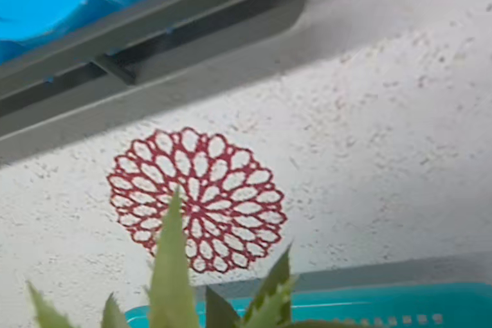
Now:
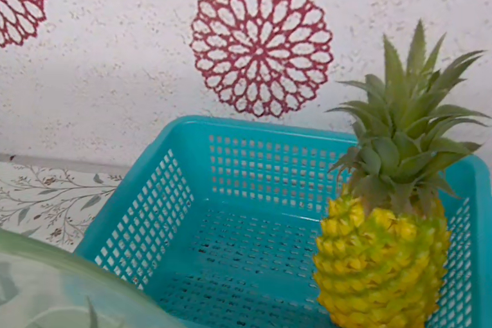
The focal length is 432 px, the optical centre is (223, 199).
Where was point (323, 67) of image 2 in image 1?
[276, 206]
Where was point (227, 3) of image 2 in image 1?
[138, 171]
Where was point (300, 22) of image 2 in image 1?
[228, 168]
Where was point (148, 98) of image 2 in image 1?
[97, 282]
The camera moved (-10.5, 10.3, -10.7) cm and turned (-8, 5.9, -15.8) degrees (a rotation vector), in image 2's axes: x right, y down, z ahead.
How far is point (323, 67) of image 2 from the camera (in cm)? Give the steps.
In image 1: (276, 206)
Lens distortion: small, but non-square pixels can throw off triangulation
Estimated depth ≈ 50.4 cm
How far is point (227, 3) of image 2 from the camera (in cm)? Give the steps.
In image 1: (138, 171)
Lens distortion: small, but non-square pixels can throw off triangulation
Estimated depth ≈ 48.7 cm
